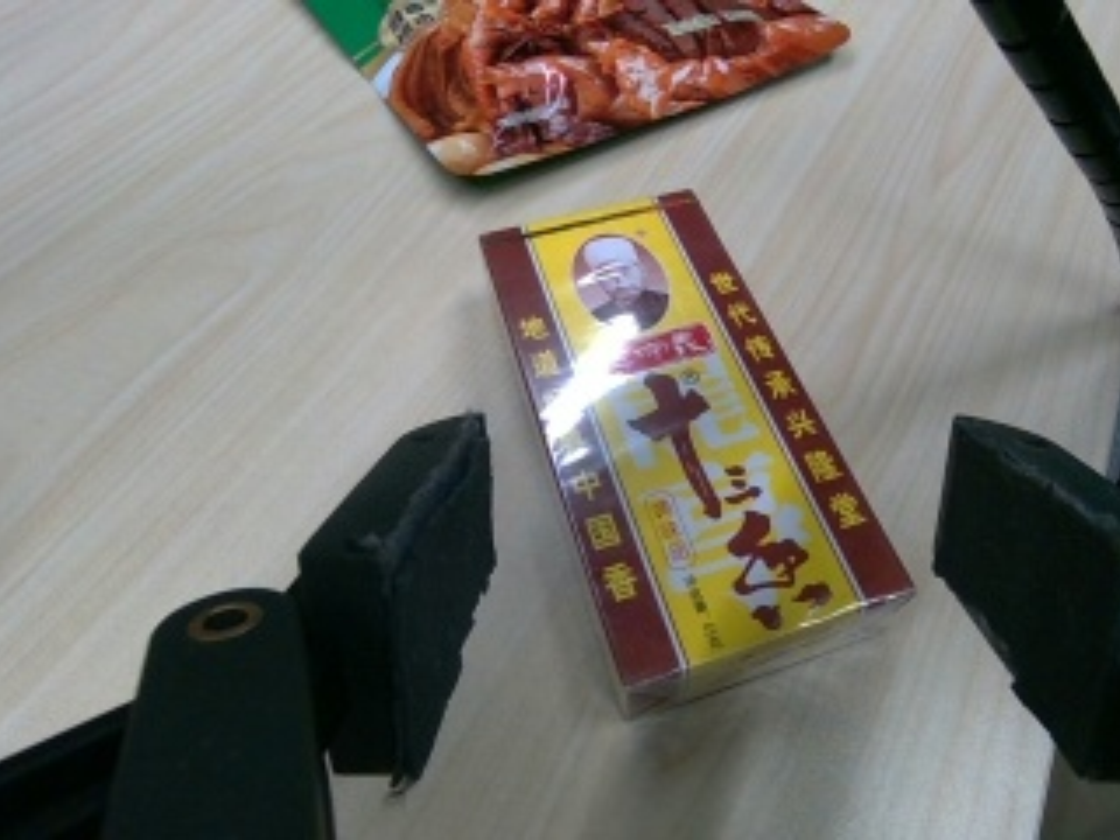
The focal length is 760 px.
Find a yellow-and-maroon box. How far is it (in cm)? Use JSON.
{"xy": [747, 572], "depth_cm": 14.5}
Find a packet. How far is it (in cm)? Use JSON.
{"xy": [512, 78], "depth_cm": 25.0}
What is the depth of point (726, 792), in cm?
14.5
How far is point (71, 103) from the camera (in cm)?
25.4
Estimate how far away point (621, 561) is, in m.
0.145
